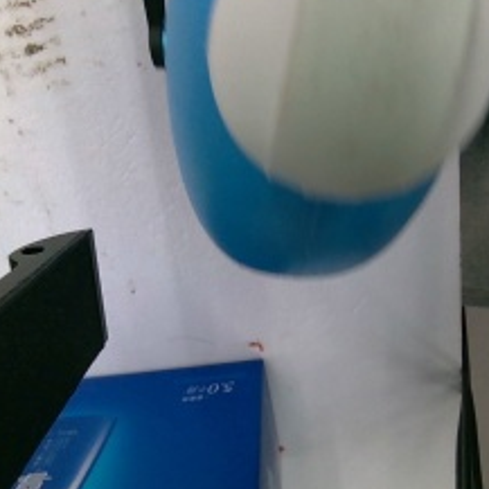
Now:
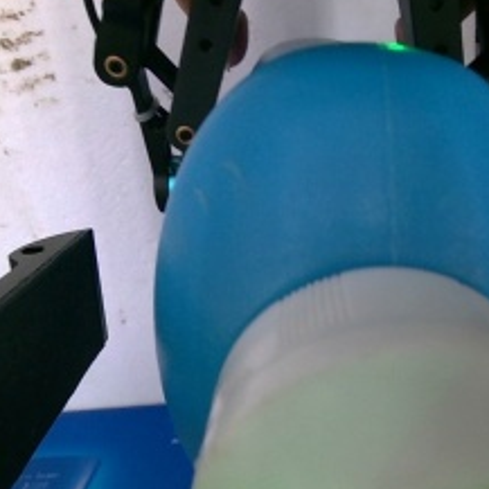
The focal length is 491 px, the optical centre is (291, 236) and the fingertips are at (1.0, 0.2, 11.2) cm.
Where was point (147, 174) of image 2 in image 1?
[154, 150]
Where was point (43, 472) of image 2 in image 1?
[64, 429]
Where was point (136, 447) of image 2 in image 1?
[151, 407]
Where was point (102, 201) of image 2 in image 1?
[112, 177]
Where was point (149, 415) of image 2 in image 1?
[163, 379]
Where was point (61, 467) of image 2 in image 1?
[81, 425]
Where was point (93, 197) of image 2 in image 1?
[103, 173]
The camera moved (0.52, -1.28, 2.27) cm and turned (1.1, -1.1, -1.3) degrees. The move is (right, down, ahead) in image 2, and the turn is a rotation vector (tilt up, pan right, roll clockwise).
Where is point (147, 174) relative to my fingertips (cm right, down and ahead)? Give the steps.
In image 1: (154, 150)
Lens distortion: small
Corrected for the turn = (154, 150) rotated by (-1.1, 1.1, 1.3) degrees = (166, 157)
Shift in x = 166 − 147 = 19 px
Pixels from centre = 166 − 291 = -125 px
Depth = (focal length × move right − pixels from centre × move ahead) ÷ shift = (491 × 0.52 − (-125) × 2.27) ÷ 19 = (255.32 − (-283.75)) ÷ 19 = 539.07 ÷ 19 = 28.4 cm
Right of the camera = (x − centre x) × depth ÷ focal length = (147 − 291) × 28.4 ÷ 491 = -8.3 cm
Down from the camera = (y − centre y) × depth ÷ focal length = (174 − 236) × 28.4 ÷ 491 = -3.6 cm
From the fingertips = (right, down, depth) − fingertips = (-8.3, -3.6, 28.4) − (1.0, 0.2, 11.2) = (-9.3, -3.8, 17.2) cm
Between the fingers? no
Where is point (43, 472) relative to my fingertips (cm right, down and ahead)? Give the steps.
In image 1: (64, 429)
Lens distortion: small
Corrected for the turn = (64, 429) rotated by (-1.1, 1.1, 1.3) degrees = (69, 433)
Shift in y = 433 − 472 = -39 px
Pixels from centre = 433 − 236 = 197 px
Depth = (focal length × move down − pixels from centre × move ahead) ÷ shift = (491 × (-1.28) − 197 × 2.27) ÷ (-39) = (-628.48 − 447.19) ÷ (-39) = -1075.67 ÷ (-39) = 27.6 cm
Right of the camera = (x − centre x) × depth ÷ focal length = (43 − 291) × 27.6 ÷ 491 = -13.9 cm
Down from the camera = (y − centre y) × depth ÷ focal length = (472 − 236) × 27.6 ÷ 491 = 13.3 cm
From the fingertips = (right, down, depth) − fingertips = (-13.9, 13.3, 27.6) − (1.0, 0.2, 11.2) = (-14.9, 13.1, 16.4) cm
Between the fingers? no
